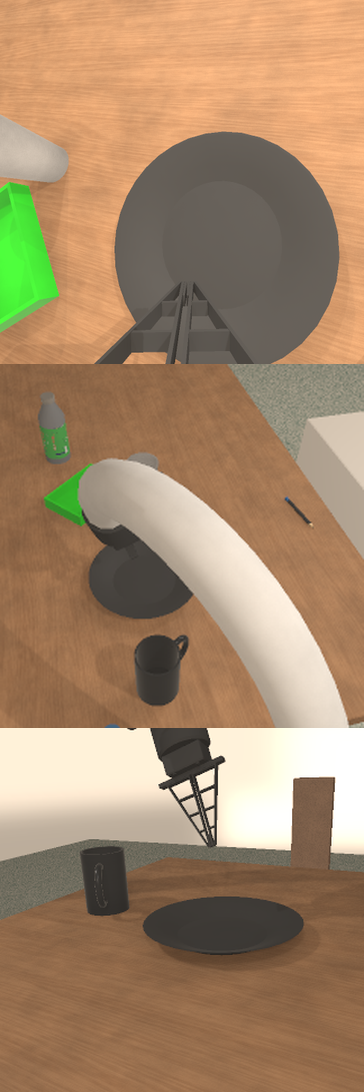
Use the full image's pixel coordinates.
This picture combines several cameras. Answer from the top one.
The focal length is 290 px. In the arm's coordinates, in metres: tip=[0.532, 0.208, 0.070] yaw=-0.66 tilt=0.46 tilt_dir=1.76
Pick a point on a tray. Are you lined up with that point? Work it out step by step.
Tray: pixel (5, 262)
Going straight down, the gripper lands at: (236, 271)
Error right in the image ~ -0.300 m
Error up in the image ~ 0.008 m
Image right, in the arm's axes = (cos(yaw), sin(yaw)) = (cos(-0.66), sin(-0.66)) = (0.790, -0.613)
Image up, in the arm's axes = (-sin(yaw), cos(yaw)) = (0.613, 0.790)
Move = error right * image right + error up * image up = -0.300 * (0.790, -0.613) + 0.008 * (0.613, 0.790) = (-0.232, 0.190) m
Target = tip + move = (0.532, 0.208) + (-0.232, 0.190) = (0.300, 0.398) m
Length of the move = sqrt((-0.232)**2 + 0.190**2) = 0.300 m
Lined up (within 0.02 m)? 0.300 >= 0.02, so no
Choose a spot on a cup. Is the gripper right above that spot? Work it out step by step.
Cup: pixel (9, 149)
Going straight down, the gripper lands at: (236, 271)
Error right in the image ~ -0.207 m
Error up in the image ~ 0.119 m
Image right, in the arm's axes = (cos(yaw), sin(yaw)) = (cos(-0.66), sin(-0.66)) = (0.790, -0.613)
Image up, in the arm's axes = (-sin(yaw), cos(yaw)) = (0.613, 0.790)
Move = error right * image right + error up * image up = -0.207 * (0.790, -0.613) + 0.119 * (0.613, 0.790) = (-0.091, 0.221) m
Target = tip + move = (0.532, 0.208) + (-0.091, 0.221) = (0.441, 0.429) m
Length of the move = sqrt((-0.091)**2 + 0.221**2) = 0.239 m
Lined up (within 0.02 m)? 0.239 >= 0.02, so no
